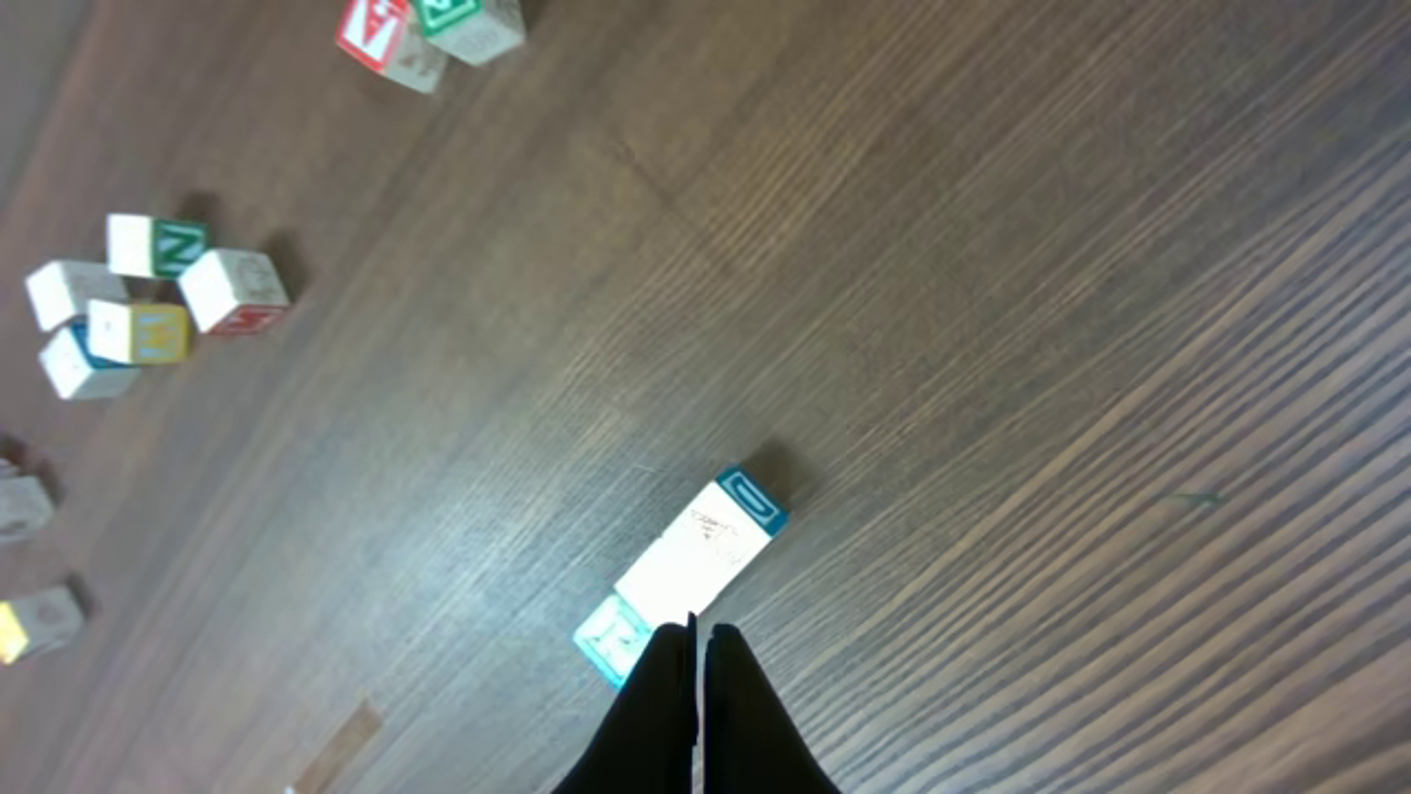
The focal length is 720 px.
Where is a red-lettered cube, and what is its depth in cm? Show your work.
Location: (232, 287)
Edges: (214, 249), (252, 334)
Size in the image = √((252 - 214)² + (334 - 249)²) = 93 px
Actual size ≈ 4.4 cm
Distance = focal length × actual size / size in the image = 720 × 4.4 / 93 = 34.1 cm
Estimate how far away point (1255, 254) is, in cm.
21.9
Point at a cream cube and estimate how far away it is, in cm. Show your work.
Location: (71, 283)
Edges: (63, 262), (85, 312)
Size in the image = √((85 - 63)² + (312 - 262)²) = 55 px
Actual size ≈ 3.0 cm
Distance = focal length × actual size / size in the image = 720 × 3.0 / 55 = 39.3 cm
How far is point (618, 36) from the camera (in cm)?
28.6
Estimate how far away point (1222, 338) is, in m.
0.224
